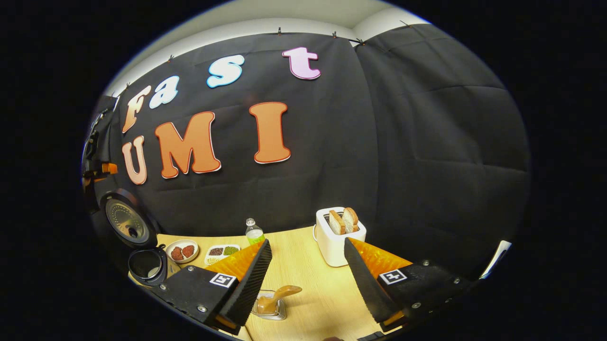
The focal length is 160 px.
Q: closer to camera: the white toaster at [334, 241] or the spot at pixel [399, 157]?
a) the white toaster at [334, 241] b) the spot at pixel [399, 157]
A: a
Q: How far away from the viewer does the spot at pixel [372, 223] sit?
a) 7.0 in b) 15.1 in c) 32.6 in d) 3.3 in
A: c
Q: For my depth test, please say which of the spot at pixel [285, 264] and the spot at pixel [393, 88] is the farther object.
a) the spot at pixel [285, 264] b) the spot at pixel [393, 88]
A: b
